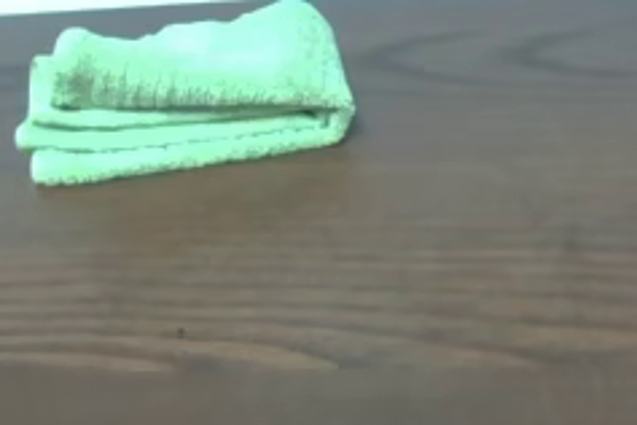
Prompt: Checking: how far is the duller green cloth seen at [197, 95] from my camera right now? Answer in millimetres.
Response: 431 mm.

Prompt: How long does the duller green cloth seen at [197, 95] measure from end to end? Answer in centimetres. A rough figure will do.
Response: 16 cm.

